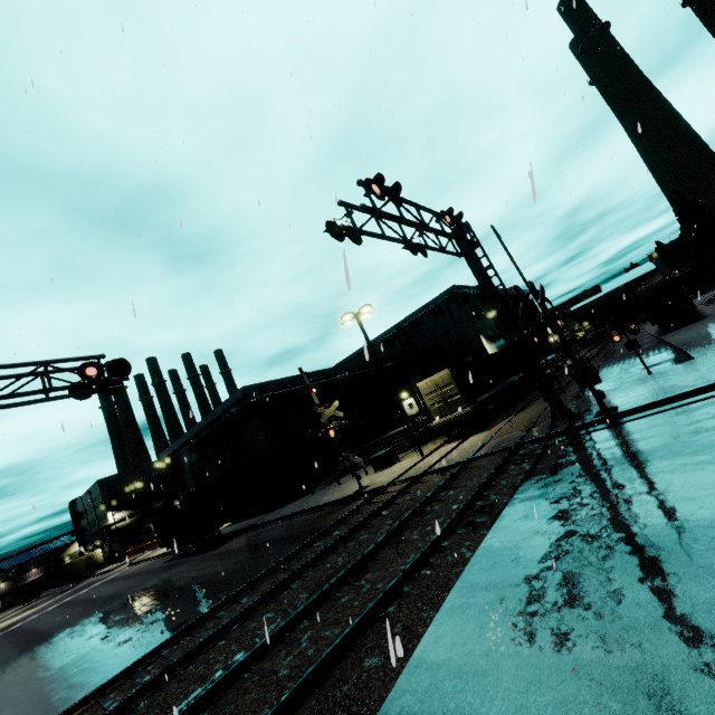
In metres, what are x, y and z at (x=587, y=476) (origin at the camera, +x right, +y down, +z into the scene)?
(5.37, 2.78, 8.36)

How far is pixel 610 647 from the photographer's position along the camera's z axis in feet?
12.4

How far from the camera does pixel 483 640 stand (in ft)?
15.4

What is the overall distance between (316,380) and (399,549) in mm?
30579

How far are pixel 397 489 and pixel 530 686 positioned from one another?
40.9 feet

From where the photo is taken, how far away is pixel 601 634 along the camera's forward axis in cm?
398

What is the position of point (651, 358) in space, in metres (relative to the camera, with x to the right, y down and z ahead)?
(17.59, 0.03, 21.36)

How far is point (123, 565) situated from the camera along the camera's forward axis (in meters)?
51.7

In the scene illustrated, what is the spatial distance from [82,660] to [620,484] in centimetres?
1773

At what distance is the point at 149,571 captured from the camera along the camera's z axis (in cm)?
2997

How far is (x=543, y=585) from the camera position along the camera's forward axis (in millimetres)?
5227

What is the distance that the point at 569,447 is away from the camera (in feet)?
36.6

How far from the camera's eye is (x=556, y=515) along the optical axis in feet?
23.5

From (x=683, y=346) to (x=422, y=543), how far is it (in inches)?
707

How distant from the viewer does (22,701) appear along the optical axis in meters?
11.0

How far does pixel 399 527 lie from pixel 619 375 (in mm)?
16198

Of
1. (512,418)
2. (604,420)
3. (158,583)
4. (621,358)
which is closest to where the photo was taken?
(604,420)

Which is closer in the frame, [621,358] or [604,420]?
[604,420]

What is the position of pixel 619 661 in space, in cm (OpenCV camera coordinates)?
(261, 304, 357)

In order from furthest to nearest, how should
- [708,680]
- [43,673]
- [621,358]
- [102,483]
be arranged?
[102,483], [621,358], [43,673], [708,680]

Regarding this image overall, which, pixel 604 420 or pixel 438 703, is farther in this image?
pixel 604 420

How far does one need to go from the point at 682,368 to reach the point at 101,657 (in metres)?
22.9
